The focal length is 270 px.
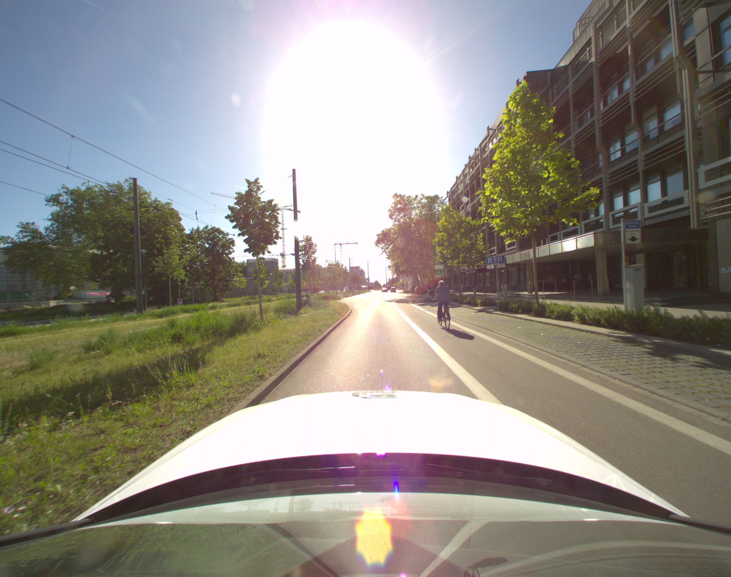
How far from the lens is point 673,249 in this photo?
15.9 meters

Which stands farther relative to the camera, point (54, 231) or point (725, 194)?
point (54, 231)

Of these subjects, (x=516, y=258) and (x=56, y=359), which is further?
(x=516, y=258)

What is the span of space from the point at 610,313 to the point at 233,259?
62569 millimetres

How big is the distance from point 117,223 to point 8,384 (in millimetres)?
43987

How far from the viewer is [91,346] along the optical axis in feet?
24.0

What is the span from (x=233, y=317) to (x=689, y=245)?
78.1 ft

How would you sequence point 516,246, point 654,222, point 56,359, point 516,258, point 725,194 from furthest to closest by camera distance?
point 516,246
point 516,258
point 654,222
point 725,194
point 56,359

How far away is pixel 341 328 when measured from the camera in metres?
10.8

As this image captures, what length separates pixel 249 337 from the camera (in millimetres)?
8557

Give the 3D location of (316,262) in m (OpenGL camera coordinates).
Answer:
(-4.35, 1.91, -21.78)

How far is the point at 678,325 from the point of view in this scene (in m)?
6.16

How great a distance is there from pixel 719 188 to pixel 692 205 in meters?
0.94

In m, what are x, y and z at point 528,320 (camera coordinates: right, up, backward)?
(6.16, -1.31, -10.70)

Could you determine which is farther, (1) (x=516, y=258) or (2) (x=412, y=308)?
(1) (x=516, y=258)

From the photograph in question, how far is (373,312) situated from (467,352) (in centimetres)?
1142

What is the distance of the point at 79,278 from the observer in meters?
44.3

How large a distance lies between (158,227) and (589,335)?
160 ft

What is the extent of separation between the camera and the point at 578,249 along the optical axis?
15679 mm

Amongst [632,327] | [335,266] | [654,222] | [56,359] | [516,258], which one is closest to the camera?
[56,359]

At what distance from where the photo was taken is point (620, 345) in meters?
6.17

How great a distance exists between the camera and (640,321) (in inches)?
278

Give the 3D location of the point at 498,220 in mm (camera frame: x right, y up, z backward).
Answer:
(6117, 3158, -13085)
